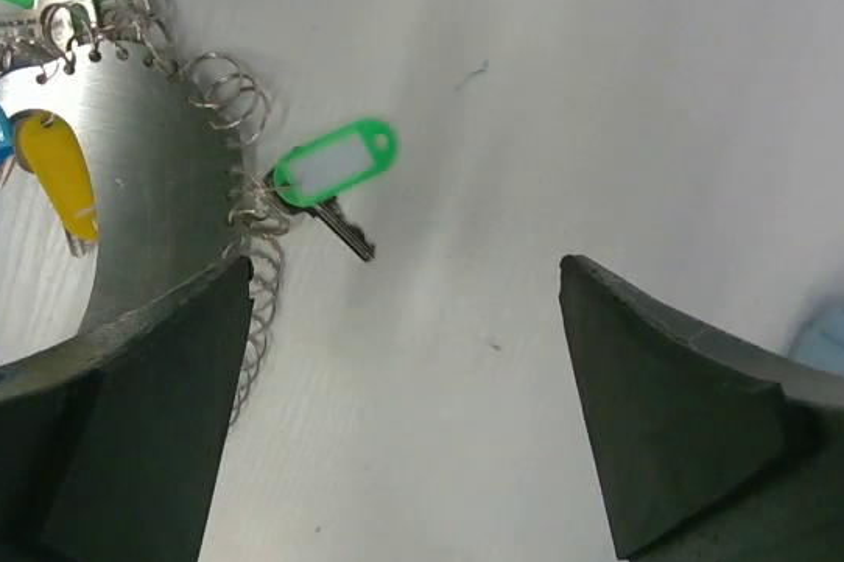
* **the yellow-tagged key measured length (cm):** 4
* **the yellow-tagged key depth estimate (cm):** 21
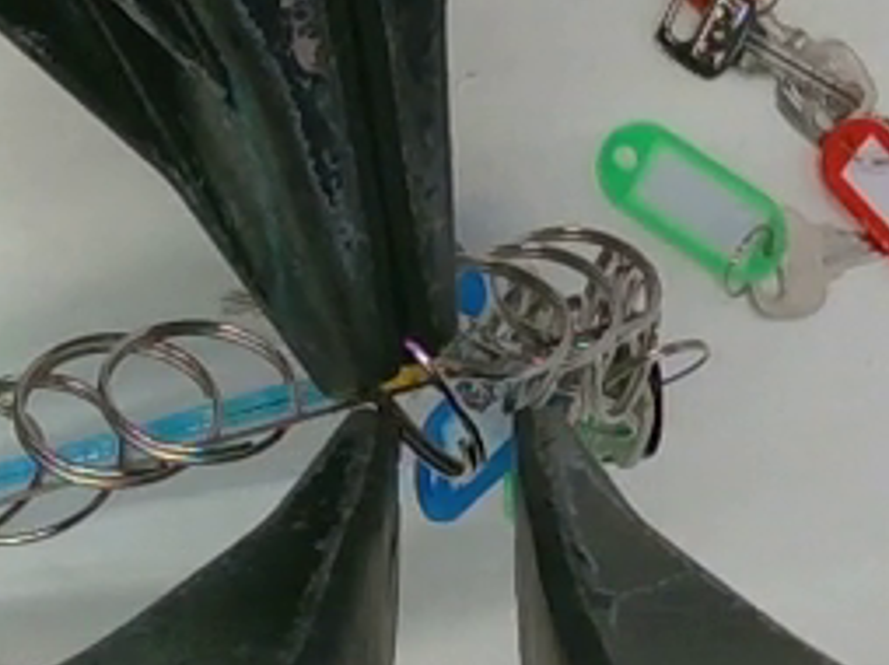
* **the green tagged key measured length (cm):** 5
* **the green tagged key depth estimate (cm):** 31
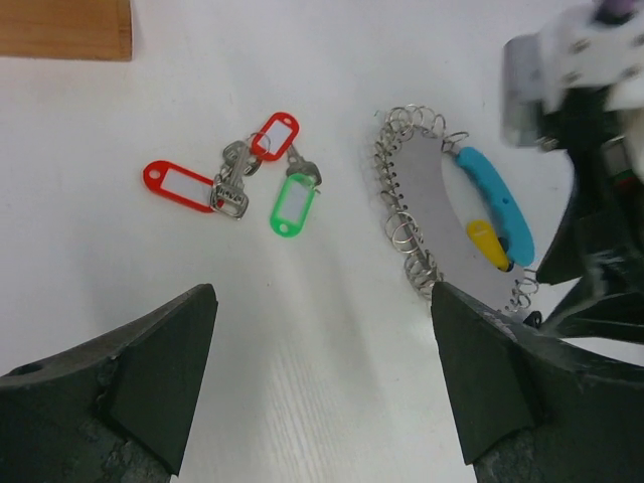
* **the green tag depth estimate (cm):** 26
